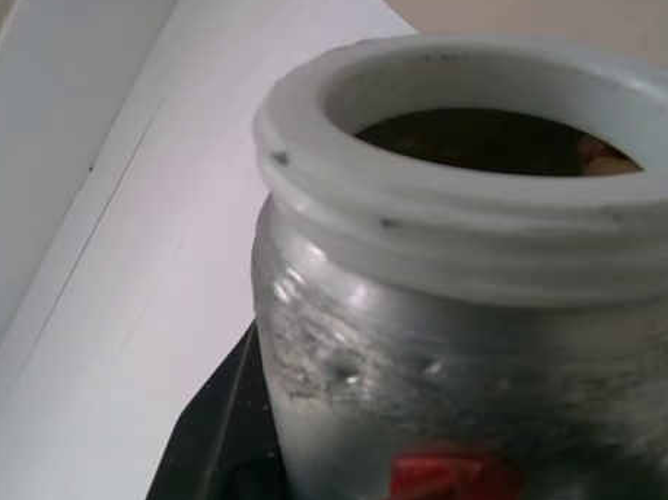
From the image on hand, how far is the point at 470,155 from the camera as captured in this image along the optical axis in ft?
0.218

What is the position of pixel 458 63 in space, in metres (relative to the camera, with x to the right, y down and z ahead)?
(0.014, -0.021, 0.063)

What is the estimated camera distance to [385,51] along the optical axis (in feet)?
0.208

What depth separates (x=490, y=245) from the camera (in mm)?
56

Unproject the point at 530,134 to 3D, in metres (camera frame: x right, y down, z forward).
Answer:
(0.023, -0.013, 0.065)

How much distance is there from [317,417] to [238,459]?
0.035 ft

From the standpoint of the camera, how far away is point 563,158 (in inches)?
2.53

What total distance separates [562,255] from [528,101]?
1.9 centimetres

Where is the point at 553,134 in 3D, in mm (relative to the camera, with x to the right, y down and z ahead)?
(25, -13, 64)

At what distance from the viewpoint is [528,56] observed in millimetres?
62

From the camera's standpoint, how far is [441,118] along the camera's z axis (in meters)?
0.066

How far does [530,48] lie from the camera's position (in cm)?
6.2

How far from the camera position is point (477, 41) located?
0.063 meters

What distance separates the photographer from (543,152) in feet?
0.213
